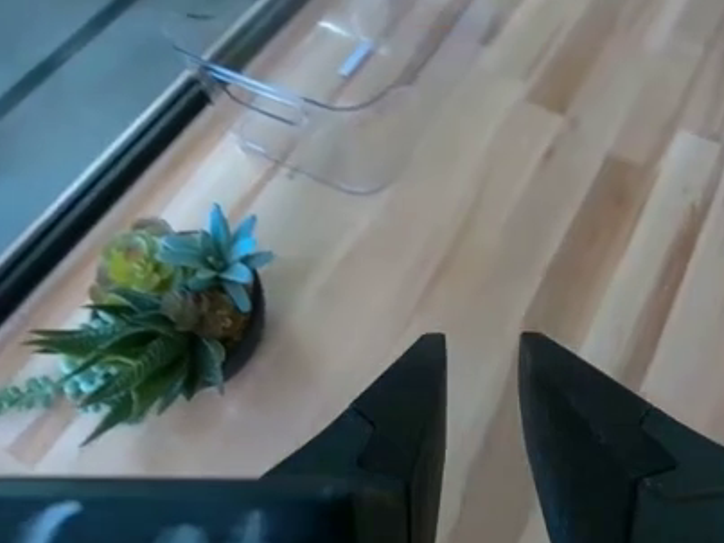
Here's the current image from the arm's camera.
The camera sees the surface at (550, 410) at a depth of 3.2 inches.
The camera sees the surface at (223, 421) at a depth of 15.2 inches.
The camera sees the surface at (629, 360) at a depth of 14.4 inches.
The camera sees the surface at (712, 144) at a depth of 17.1 inches.
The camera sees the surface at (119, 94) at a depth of 71.2 inches.
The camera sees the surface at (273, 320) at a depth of 16.3 inches.
